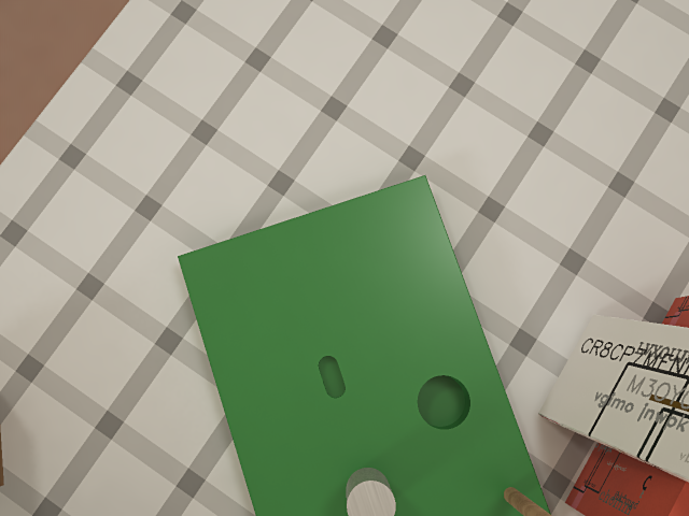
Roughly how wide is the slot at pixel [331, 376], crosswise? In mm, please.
9

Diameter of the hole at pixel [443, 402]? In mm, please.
24

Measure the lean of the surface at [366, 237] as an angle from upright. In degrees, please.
90

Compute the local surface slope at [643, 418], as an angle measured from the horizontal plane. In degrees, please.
73

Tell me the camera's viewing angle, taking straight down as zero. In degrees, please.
9

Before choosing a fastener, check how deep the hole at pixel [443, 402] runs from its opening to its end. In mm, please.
13

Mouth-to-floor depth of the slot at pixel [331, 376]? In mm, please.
5

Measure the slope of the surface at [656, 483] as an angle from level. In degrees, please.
90

